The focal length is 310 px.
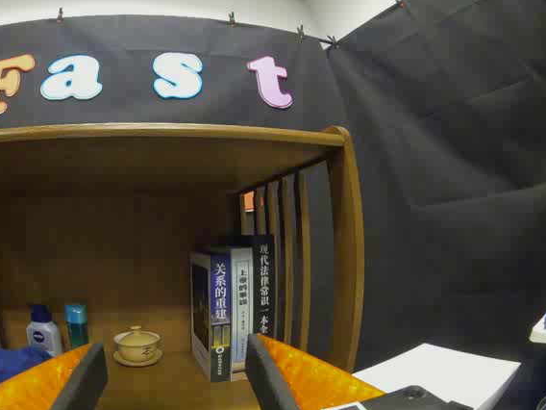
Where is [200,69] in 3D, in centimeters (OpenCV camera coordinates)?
(-23.7, -58.8, 107.0)

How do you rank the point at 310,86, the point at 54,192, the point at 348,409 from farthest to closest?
the point at 310,86 → the point at 54,192 → the point at 348,409

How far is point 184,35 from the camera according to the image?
1.080 m

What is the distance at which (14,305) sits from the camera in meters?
0.421

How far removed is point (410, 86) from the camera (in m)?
1.182

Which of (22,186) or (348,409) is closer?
(348,409)

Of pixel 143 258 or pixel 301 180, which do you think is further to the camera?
pixel 143 258

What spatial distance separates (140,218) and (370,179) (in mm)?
971

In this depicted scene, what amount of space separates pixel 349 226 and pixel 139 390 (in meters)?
0.408

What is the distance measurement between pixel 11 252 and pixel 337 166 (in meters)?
0.584

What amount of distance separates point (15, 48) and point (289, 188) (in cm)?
121.4

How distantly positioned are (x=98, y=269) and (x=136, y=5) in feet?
4.665

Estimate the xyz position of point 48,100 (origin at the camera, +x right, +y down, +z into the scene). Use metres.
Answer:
(-0.717, -0.427, 0.806)

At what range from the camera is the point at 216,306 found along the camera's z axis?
0.438 m

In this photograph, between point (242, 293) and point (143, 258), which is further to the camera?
point (143, 258)

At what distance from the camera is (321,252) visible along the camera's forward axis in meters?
1.173

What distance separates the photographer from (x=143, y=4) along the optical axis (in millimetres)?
1141

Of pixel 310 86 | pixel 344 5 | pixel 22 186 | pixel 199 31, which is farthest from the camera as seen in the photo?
pixel 344 5

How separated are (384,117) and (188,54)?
845mm

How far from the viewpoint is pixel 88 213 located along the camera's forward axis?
20.36 inches

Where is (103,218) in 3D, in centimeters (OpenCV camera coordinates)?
(-31.5, 2.9, 52.9)

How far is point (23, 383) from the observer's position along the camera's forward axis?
0.226 feet

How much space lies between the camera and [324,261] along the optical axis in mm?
1175
